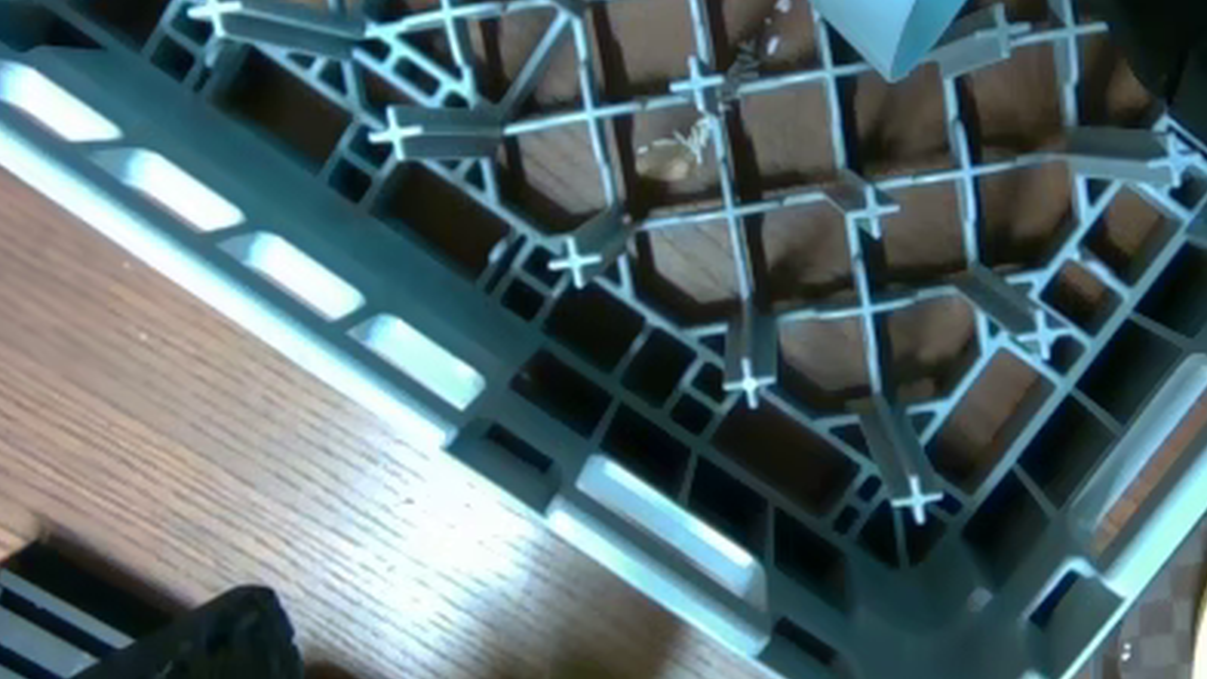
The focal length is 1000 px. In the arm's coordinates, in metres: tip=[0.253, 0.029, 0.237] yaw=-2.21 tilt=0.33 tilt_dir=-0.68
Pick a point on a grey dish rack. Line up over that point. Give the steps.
Grey dish rack: at (996, 437)
Going straight down, the gripper lands at: (740, 290)
Offset right in the image ≈ 0.088 m
Offset up in the image ≈ -0.051 m
Image right, in the arm's axes = (cos(yaw), sin(yaw)) = (cos(-2.21), sin(-2.21)) = (-0.597, -0.803)
Image up, in the arm's axes = (-sin(yaw), cos(yaw)) = (0.803, -0.597)
Move = offset right · image right + offset up · image up = 0.088 · (-0.597, -0.803) + (-0.051) · (0.803, -0.597) = (-0.093, -0.040) m
Target = tip + move = (0.253, 0.029) + (-0.093, -0.040) = (0.160, -0.011) m
Distance to move = √((-0.093)² + (-0.040)²) = 0.101 m
Lined up to begin with (within 0.02 m)? 0.101 ≥ 0.02, so no
